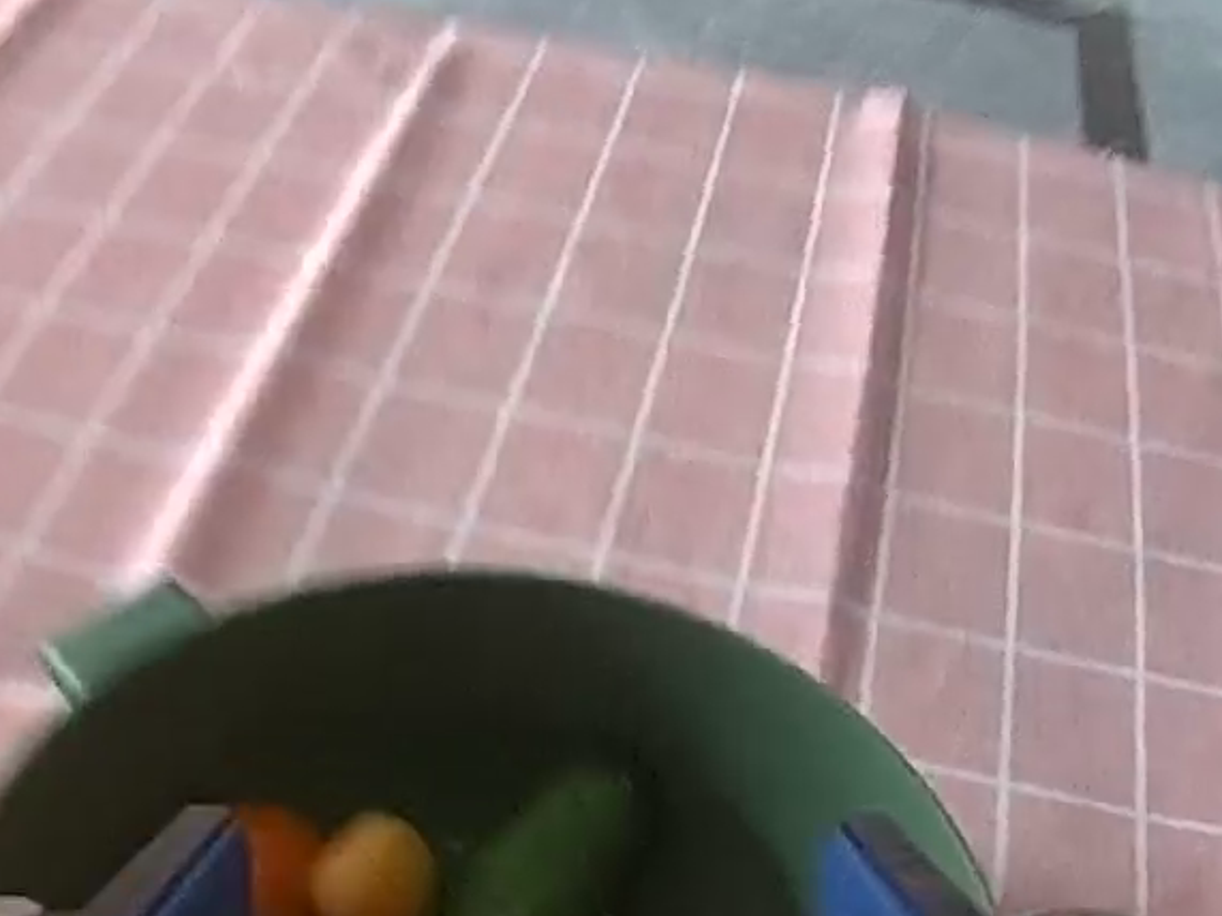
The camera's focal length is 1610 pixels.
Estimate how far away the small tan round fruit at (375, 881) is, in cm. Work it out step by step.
Real size ≈ 2.5 cm
Edges: (309, 881), (439, 881)
Apparent size = 439 - 309 = 130 px
Depth = focal length × real size / apparent size = 1610 × 2.5 / 130 = 31.0 cm
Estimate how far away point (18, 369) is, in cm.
47.0
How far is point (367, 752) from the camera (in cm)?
33.5
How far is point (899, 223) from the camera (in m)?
0.546
